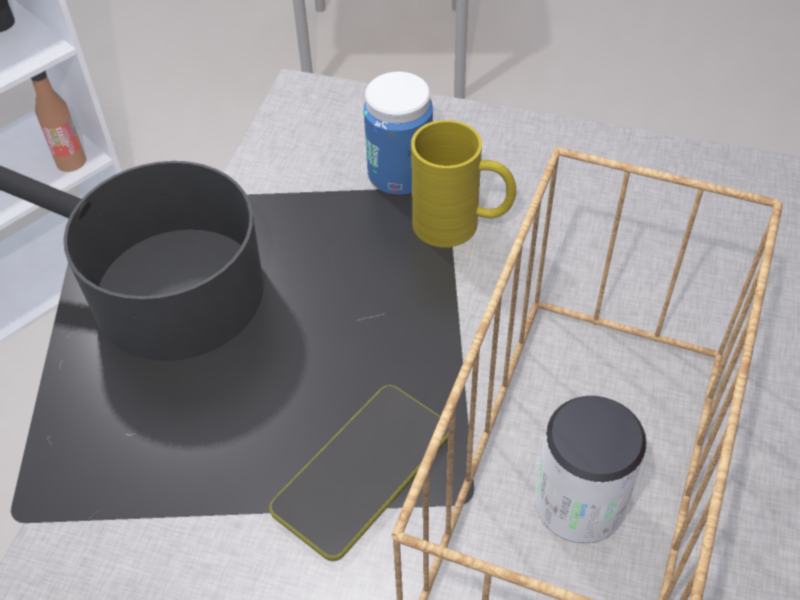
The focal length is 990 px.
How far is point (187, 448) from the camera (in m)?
0.862
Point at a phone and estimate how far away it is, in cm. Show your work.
Location: (357, 473)
Edge pixels: (299, 538), (419, 403)
Size in the image = sqrt((419 - 299)^2 + (538 - 403)^2) = 181 px
Physical size: about 15.9 cm
Distance = focal length * physical size / size in the image = 990 * 15.9 / 181 = 87.0 cm
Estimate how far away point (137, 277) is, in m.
0.980
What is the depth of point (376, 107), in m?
0.965
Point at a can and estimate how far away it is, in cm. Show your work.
Location: (588, 468)
Edge pixels: (541, 460), (636, 478)
Size in the image = sqrt((636 - 541)^2 + (478 - 460)^2) = 97 px
Physical size: about 7.0 cm
Distance = focal length * physical size / size in the image = 990 * 7.0 / 97 = 71.4 cm
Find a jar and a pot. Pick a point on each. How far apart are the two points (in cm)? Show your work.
Jar: at (394, 128), depth: about 97.2 cm
Pot: at (159, 254), depth: about 99.8 cm
Gap across the image: about 26.6 cm
Depth gap = 99.8 - 97.2 = 2.6 cm
Total distance = sqrt(gap across the image^2 + depth gap^2) = sqrt(26.6^2 + 2.6^2) = 26.7 cm
